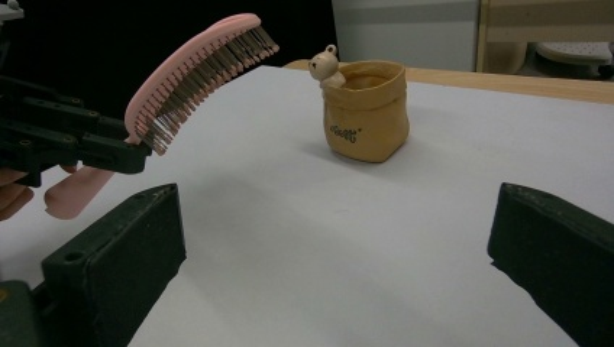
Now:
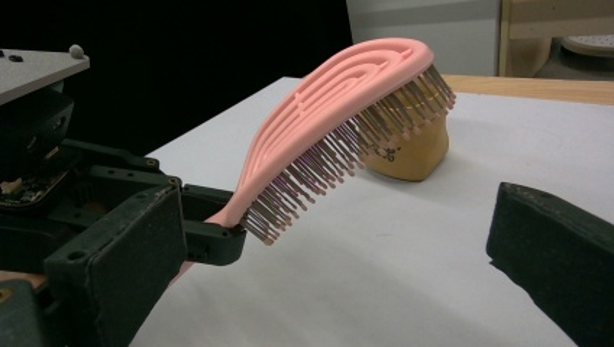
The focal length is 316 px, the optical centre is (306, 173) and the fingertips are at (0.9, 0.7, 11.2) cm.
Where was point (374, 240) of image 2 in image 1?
[330, 215]
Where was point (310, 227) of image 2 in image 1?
[269, 201]
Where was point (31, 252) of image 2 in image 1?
out of view
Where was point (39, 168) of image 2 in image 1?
out of view
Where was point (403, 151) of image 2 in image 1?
[364, 132]
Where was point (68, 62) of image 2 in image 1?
[4, 10]
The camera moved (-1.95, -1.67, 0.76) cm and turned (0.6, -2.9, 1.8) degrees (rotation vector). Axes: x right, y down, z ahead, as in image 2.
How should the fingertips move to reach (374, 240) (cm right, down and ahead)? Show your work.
Same point in image 1: (330, 215)
Lens distortion: small
Corrected for the turn = (330, 215) rotated by (-0.6, 2.9, -1.8) degrees = (348, 218)
Parallax in x = 348 - 374 = -26 px
Pixels from centre = 348 - 306 = 42 px
Depth = (focal length * move right - pixels from centre * move ahead) / parallax = (316 * (-1.95) - 42 * 0.76) / (-26) = (-616.2 - 31.92) / (-26) = -648.12 / (-26) = 24.9 cm
Right of the camera = (x - centre x) * depth / focal length = (374 - 306) * 24.9 / 316 = 5.4 cm
Down from the camera = (y - centre y) * depth / focal length = (240 - 173) * 24.9 / 316 = 5.3 cm
Offset = (right, down, depth) - fingertips = (5.4, 5.3, 24.9) - (0.9, 0.7, 11.2) = (4.5, 4.6, 13.7) cm
Between the fingers? no
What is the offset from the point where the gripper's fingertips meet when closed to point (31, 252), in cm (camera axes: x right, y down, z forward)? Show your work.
Same point in image 1: out of view, so can't triangulate
Estimated depth: about 13.3 cm
Right of the camera = (x - centre x) * depth / focal length = (31 - 306) * 13.3 / 316 = -11.6 cm
Down from the camera = (y - centre y) * depth / focal length = (252 - 173) * 13.3 / 316 = 3.3 cm
Offset = (right, down, depth) - fingertips = (-11.6, 3.3, 13.3) - (0.9, 0.7, 11.2) = (-12.5, 2.6, 2.1) cm
Between the fingers? no
